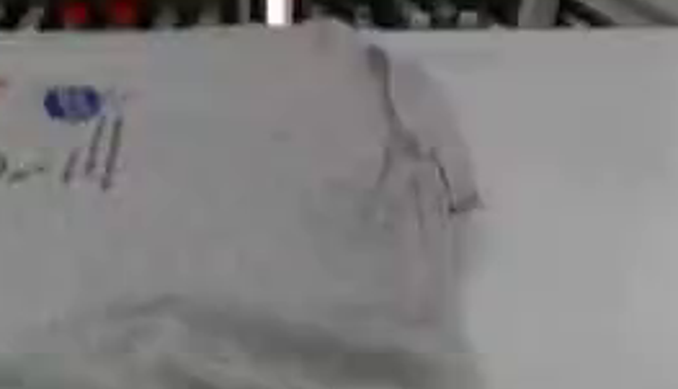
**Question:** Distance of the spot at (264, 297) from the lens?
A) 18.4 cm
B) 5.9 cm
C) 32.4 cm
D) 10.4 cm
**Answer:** C

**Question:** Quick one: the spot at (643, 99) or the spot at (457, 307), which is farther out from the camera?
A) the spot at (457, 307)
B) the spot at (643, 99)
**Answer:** B

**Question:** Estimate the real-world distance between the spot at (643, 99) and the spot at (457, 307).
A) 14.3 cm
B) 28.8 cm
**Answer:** B

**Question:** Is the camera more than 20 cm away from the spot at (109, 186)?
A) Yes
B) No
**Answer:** A

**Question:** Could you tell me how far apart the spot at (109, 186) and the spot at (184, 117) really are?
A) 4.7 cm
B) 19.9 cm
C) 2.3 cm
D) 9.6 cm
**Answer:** D

